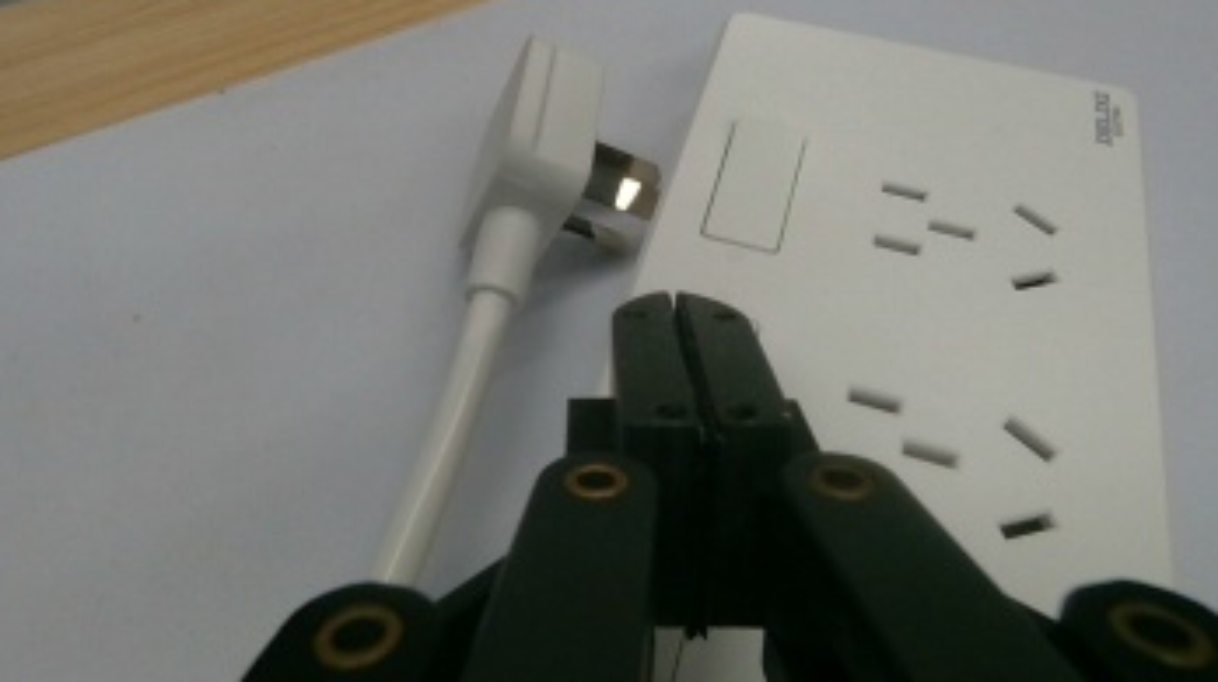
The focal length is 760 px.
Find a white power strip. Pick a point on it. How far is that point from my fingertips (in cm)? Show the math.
Where the fingertips would meet: at (660, 368), depth ~ 11.4 cm
White power strip: at (901, 204), depth ~ 13.7 cm
Forward = object depth - fingertip depth = 13.7 - 11.4 = 2.3 cm
Right of the fingertips ~ 4.6 cm
Down from the fingertips ~ -2.8 cm
Total distance = sqrt(forward**2 + right**2 + down**2) = sqrt(2.3**2 + 4.6**2 + (-2.8)**2) = 5.9 cm
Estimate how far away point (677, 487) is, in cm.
7.6
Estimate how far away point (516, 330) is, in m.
0.154
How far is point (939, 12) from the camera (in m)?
0.203
